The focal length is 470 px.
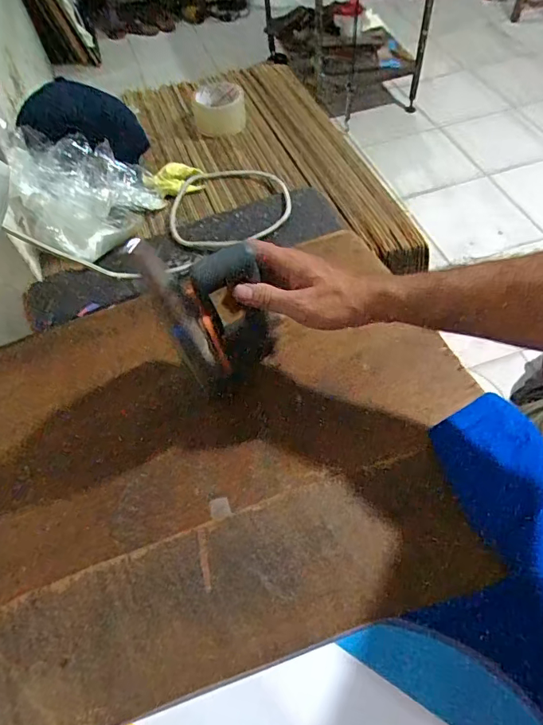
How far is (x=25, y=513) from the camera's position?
0.478 meters

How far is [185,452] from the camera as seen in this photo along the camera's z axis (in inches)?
19.92

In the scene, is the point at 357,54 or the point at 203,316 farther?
the point at 357,54

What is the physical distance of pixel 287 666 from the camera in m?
0.390

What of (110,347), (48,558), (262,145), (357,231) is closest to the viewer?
(48,558)

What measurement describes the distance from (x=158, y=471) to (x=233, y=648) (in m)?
0.183

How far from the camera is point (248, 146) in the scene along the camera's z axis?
80.7 centimetres

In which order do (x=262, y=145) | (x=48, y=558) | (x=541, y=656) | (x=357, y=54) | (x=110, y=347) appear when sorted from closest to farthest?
(x=541, y=656)
(x=48, y=558)
(x=110, y=347)
(x=262, y=145)
(x=357, y=54)

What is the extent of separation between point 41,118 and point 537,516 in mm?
791

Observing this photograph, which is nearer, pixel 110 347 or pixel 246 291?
pixel 246 291

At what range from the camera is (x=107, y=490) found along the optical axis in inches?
19.07

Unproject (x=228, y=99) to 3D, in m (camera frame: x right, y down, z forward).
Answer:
(-0.076, -0.461, 0.821)

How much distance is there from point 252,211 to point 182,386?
0.296 metres

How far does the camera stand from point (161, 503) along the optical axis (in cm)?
47.1

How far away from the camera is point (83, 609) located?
1.391ft

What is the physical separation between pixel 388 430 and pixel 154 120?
706 mm

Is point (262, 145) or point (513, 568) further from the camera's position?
point (262, 145)

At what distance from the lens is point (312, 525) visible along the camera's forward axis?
0.452 meters

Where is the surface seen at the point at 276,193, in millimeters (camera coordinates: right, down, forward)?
(8, -258, 715)

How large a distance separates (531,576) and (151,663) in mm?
338

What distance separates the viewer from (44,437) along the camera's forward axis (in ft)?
1.713

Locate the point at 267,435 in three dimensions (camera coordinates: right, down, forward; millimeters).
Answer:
(-5, 79, 508)

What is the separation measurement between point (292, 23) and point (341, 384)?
7.917 ft
